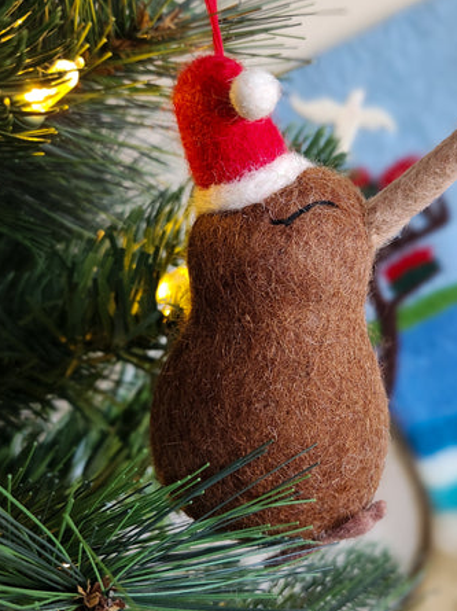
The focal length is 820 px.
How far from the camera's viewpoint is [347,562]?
0.40 meters

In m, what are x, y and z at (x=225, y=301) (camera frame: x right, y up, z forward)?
(0.00, 0.00, 0.26)

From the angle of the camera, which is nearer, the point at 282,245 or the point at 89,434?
the point at 282,245

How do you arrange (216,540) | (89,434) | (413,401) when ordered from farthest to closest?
(413,401)
(89,434)
(216,540)

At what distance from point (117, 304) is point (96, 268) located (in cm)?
3

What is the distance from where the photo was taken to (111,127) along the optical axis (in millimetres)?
356

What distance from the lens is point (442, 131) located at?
0.85 m

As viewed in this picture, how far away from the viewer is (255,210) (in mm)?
261

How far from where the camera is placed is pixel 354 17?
34.5 inches

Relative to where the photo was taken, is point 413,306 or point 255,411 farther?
point 413,306

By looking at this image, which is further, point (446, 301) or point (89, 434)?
point (446, 301)

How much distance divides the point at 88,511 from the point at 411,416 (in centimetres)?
63

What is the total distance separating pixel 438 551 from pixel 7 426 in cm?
60

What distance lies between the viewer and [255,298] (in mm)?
257

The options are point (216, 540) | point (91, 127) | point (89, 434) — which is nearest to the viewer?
point (216, 540)

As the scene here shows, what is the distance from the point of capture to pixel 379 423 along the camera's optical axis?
0.27 meters

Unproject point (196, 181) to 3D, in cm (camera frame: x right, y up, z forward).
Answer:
(-1, 4, 28)

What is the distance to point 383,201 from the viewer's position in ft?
0.87

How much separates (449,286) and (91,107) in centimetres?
58

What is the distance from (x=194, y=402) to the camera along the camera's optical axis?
26 cm

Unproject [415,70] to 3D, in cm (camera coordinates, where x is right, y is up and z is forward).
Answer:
(20, 25, 85)

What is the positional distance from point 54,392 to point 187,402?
121 millimetres

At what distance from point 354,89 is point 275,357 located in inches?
25.9
